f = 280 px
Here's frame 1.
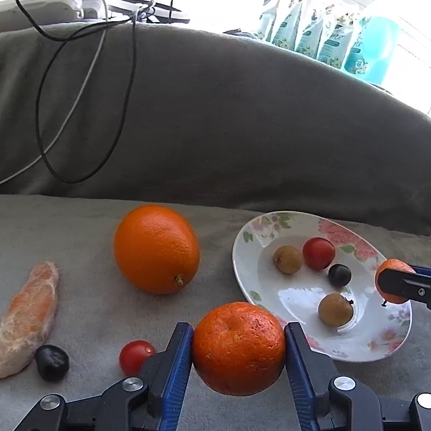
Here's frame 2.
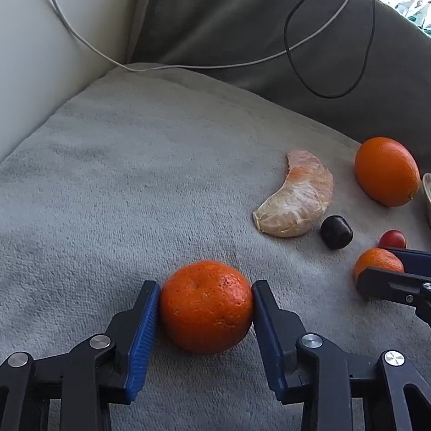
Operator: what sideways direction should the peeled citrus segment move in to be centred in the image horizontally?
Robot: Left
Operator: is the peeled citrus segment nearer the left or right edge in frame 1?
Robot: Left
